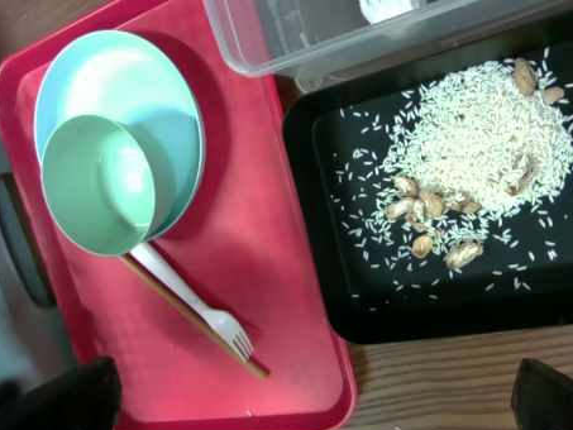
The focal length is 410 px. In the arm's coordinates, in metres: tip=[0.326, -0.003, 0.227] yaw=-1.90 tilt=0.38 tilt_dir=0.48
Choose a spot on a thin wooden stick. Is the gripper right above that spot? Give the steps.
Thin wooden stick: at (163, 291)
Where the gripper would land: (402, 221)
Error right in the image ≈ -0.222 m
Error up in the image ≈ -0.079 m
Image right, in the arm's axes = (cos(yaw), sin(yaw)) = (cos(-1.90), sin(-1.90)) = (-0.323, -0.946)
Image up, in the arm's axes = (-sin(yaw), cos(yaw)) = (0.946, -0.323)
Move = error right · image right + error up · image up = -0.222 · (-0.323, -0.946) + (-0.079) · (0.946, -0.323) = (-0.003, 0.236) m
Goal = tip + move = (0.326, -0.003) + (-0.003, 0.236) = (0.323, 0.233) m
Distance to move = √((-0.003)² + 0.236²) = 0.236 m
Lined up (within 0.02 m)? 0.236 ≥ 0.02, so no
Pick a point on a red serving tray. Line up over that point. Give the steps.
Red serving tray: at (234, 245)
Where the gripper would land: (402, 221)
Error right in the image ≈ -0.146 m
Error up in the image ≈ -0.030 m
Image right, in the arm's axes = (cos(yaw), sin(yaw)) = (cos(-1.90), sin(-1.90)) = (-0.323, -0.946)
Image up, in the arm's axes = (-sin(yaw), cos(yaw)) = (0.946, -0.323)
Move = error right · image right + error up · image up = -0.146 · (-0.323, -0.946) + (-0.030) · (0.946, -0.323) = (0.019, 0.148) m
Goal = tip + move = (0.326, -0.003) + (0.019, 0.148) = (0.345, 0.145) m
Distance to move = √(0.019² + 0.148²) = 0.149 m
Lined up before the move (within 0.02 m)? 0.149 ≥ 0.02, so no
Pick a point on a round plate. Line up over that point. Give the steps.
Round plate: at (113, 80)
Where the gripper would land: (402, 221)
Error right in the image ≈ -0.259 m
Error up in the image ≈ 0.117 m
Image right, in the arm's axes = (cos(yaw), sin(yaw)) = (cos(-1.90), sin(-1.90)) = (-0.323, -0.946)
Image up, in the arm's axes = (-sin(yaw), cos(yaw)) = (0.946, -0.323)
Move = error right · image right + error up · image up = -0.259 · (-0.323, -0.946) + 0.117 · (0.946, -0.323) = (0.194, 0.207) m
Goal = tip + move = (0.326, -0.003) + (0.194, 0.207) = (0.520, 0.204) m
Distance to move = √(0.194² + 0.207²) = 0.284 m
Lined up before the move (within 0.02 m)? 0.284 ≥ 0.02, so no
